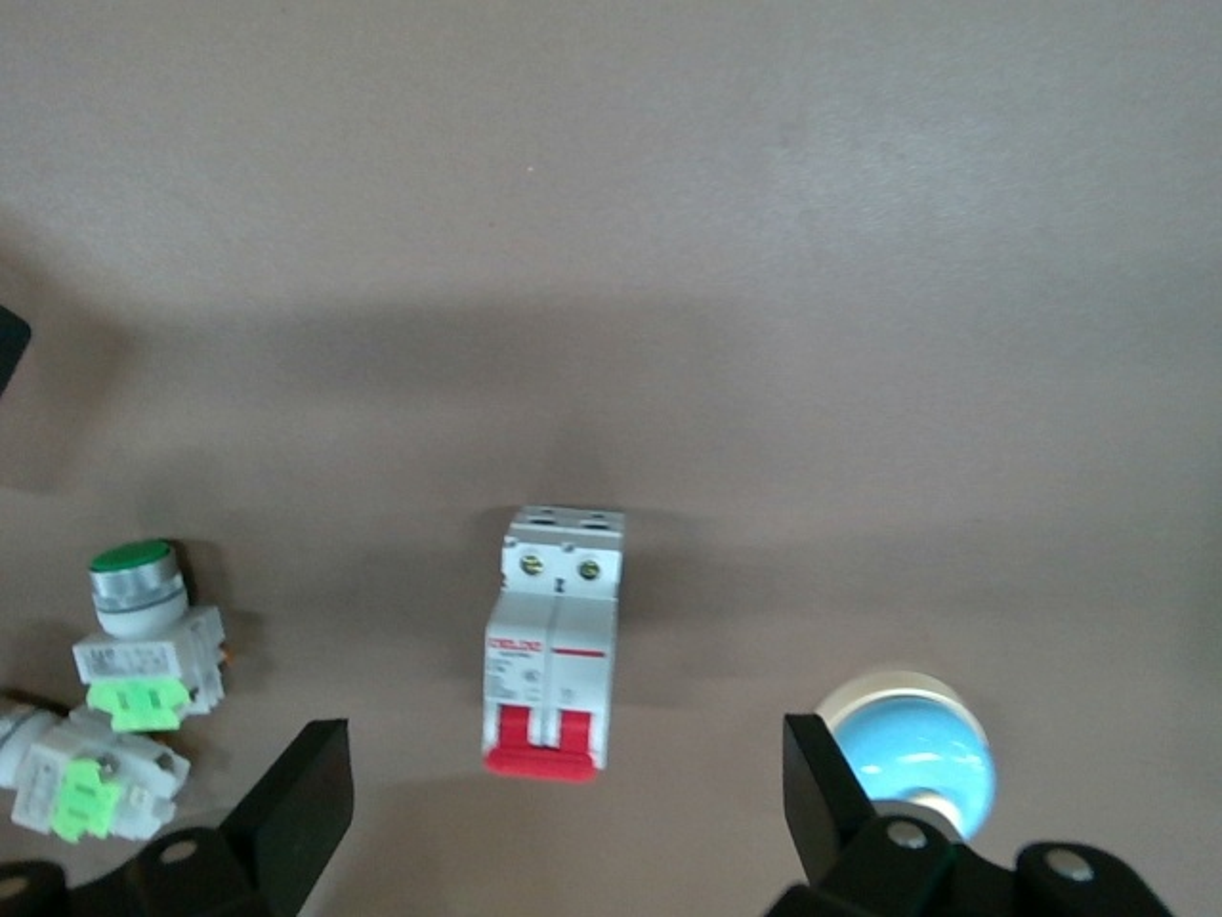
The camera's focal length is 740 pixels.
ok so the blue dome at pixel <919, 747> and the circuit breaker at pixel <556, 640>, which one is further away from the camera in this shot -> blue dome
